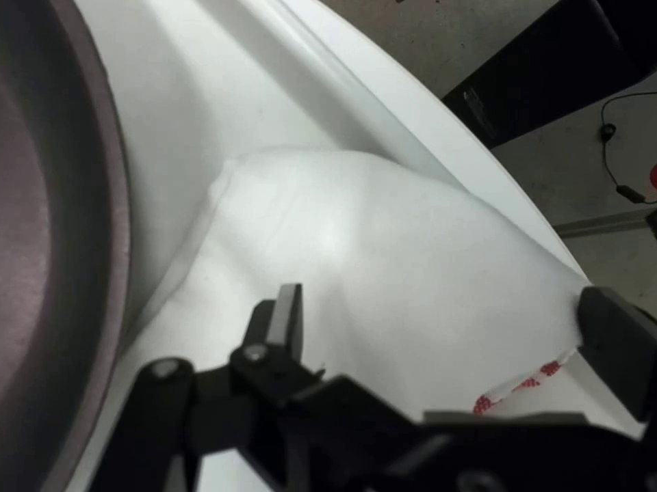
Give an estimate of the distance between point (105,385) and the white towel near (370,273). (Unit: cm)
Around 9.7 centimeters

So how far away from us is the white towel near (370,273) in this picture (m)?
Around 0.186 meters

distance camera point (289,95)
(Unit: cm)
Around 23.8 centimeters

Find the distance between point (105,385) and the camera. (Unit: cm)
Around 16.6 centimeters

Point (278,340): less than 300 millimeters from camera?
Yes

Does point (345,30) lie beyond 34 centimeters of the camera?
No

